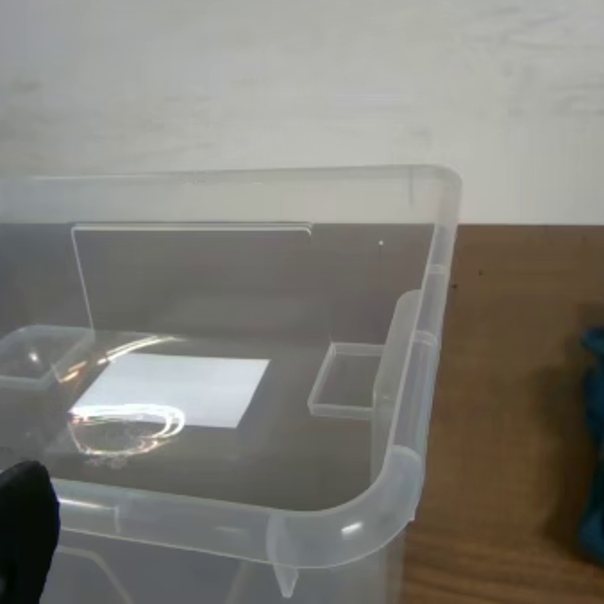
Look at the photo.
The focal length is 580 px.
Query: With respect to the gripper, is the container located at (159,333) located on the left or on the right? Return JSON.
Result: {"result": "left"}
Query: How much more forward travel do the fingers need to be level with the container located at (159,333)? (Unit: cm) Return JSON.
Result: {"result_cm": 33.8}
